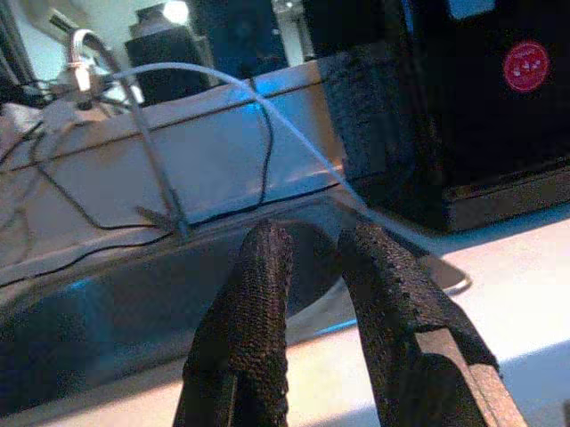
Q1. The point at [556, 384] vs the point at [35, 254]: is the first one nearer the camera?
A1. Yes.

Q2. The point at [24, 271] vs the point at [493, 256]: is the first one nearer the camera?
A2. No.

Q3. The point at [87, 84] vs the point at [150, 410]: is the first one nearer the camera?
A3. No.

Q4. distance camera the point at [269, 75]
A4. ~60.7 centimetres.

